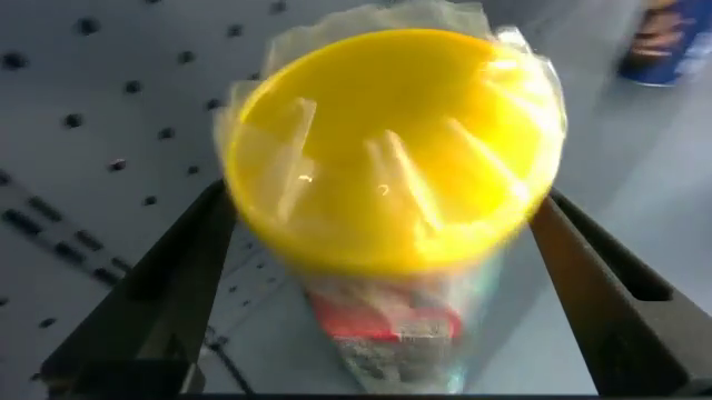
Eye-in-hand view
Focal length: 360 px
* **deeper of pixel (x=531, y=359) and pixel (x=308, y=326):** pixel (x=308, y=326)
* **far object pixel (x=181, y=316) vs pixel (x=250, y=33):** pixel (x=250, y=33)
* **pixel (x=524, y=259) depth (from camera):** 27.5cm
